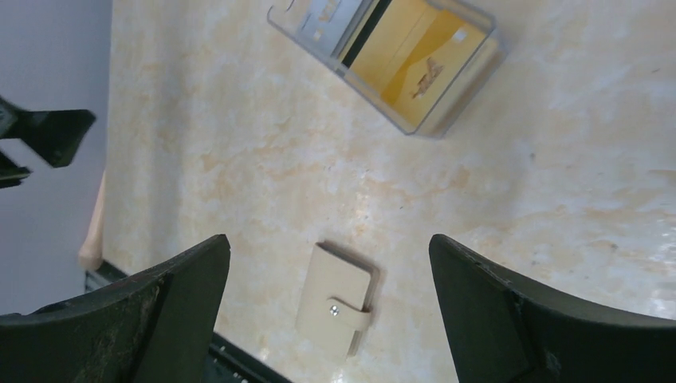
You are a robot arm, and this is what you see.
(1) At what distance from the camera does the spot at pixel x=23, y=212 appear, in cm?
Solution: 62.9 cm
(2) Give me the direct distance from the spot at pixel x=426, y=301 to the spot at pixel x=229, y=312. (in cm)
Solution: 29.0 cm
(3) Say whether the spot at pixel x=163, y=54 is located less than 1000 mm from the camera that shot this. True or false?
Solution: true
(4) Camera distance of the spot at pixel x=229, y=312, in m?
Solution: 0.480 m
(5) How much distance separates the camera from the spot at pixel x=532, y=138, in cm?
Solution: 26.6 cm
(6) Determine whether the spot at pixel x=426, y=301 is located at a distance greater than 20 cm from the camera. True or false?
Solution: true
